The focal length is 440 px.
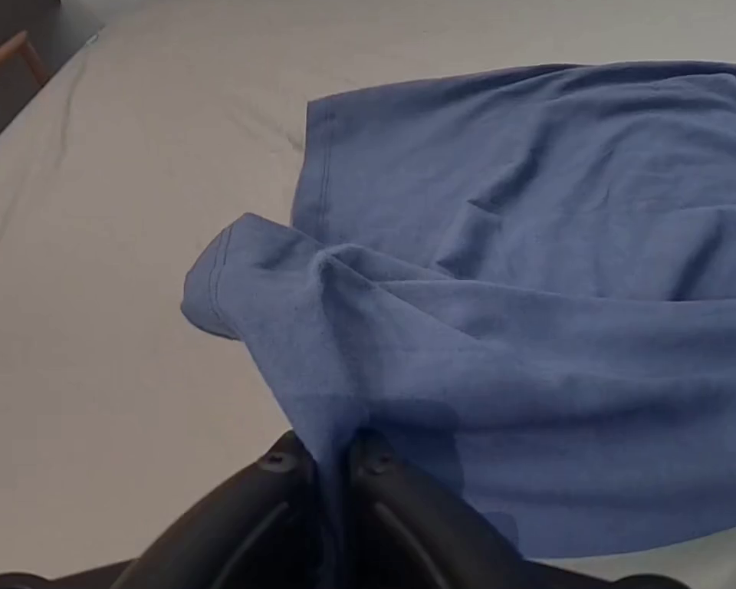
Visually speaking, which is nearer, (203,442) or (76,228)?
(203,442)

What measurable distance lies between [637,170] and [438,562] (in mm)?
273

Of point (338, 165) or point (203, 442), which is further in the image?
point (338, 165)

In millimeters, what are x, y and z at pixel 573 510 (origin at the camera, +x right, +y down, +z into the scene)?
(83, 88, 151)

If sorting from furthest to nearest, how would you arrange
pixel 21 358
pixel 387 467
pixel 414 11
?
pixel 414 11 > pixel 21 358 > pixel 387 467

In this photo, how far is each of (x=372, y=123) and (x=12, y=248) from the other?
38.2cm

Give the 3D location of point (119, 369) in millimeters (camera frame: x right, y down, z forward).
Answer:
(-156, 51, 246)

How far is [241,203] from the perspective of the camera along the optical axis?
0.31 meters

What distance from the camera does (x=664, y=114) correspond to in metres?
0.27

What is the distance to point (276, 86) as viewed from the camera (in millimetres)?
408

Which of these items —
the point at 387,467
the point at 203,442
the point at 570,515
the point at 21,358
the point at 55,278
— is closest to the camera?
the point at 387,467

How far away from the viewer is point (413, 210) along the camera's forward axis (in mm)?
267

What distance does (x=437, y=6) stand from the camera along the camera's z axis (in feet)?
1.53

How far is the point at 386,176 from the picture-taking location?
11.51 inches

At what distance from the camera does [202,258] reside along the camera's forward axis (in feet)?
0.91

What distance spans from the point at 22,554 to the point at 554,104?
1.579 ft

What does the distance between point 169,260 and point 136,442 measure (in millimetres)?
134

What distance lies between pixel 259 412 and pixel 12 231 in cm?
38.0

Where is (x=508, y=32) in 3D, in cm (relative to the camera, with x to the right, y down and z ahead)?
(15.8, -27.7, 39.8)

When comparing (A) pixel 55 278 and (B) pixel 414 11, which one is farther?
(B) pixel 414 11

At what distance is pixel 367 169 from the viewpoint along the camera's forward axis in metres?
0.30

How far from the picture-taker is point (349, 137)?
0.33 metres

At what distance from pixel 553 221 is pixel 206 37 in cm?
58.9
